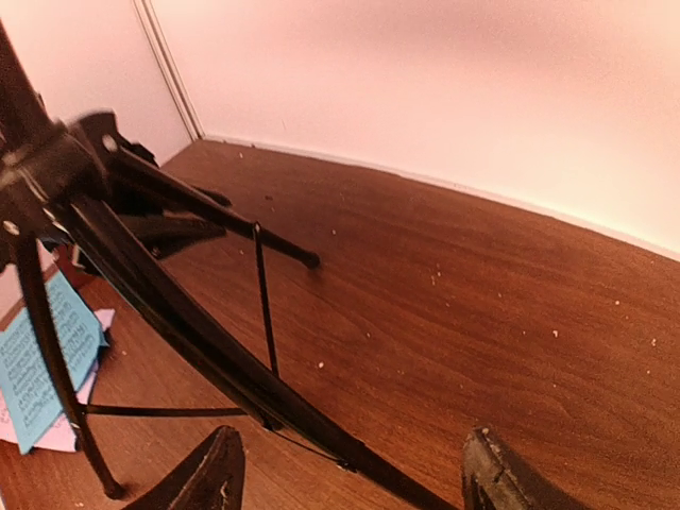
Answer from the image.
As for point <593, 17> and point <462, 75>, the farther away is point <462, 75>.
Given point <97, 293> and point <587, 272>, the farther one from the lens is point <97, 293>.
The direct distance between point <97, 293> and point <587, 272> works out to 65.1 cm.
